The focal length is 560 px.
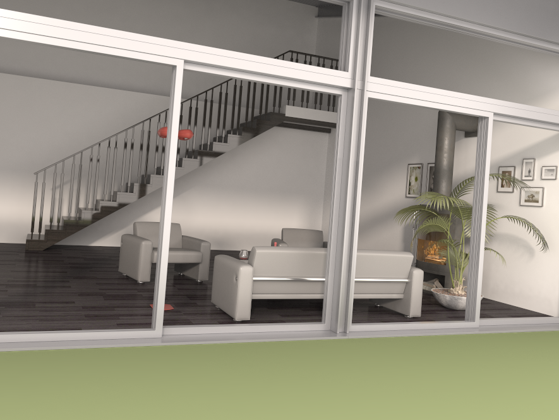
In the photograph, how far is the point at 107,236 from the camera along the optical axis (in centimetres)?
1076

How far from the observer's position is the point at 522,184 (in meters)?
7.32

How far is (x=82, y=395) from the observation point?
3.21 meters

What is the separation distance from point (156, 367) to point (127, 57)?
90.0 inches

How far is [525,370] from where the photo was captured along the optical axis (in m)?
4.34

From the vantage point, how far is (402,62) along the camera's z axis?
393 inches

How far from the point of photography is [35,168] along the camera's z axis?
10209 mm

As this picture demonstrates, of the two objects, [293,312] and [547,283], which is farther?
[547,283]

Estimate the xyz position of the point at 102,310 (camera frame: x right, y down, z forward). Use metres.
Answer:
(-1.66, 0.94, 5.33)

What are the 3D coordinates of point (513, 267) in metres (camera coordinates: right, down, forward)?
(3.09, 0.76, 7.40)

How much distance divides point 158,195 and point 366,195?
4.08m

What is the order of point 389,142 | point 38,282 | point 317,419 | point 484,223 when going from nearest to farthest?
point 317,419
point 484,223
point 38,282
point 389,142

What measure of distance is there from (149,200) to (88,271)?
3547 mm

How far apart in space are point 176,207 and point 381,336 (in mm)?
6951

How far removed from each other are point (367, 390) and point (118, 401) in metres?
1.54

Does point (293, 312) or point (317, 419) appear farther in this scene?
point (293, 312)

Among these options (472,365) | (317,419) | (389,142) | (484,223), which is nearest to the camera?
(317,419)

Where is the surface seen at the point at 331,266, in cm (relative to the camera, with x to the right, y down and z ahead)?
(48, 51, 511)

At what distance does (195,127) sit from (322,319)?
19.8ft

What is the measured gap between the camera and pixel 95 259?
346 inches

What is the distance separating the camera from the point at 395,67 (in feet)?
33.4

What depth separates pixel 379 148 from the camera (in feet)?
34.5
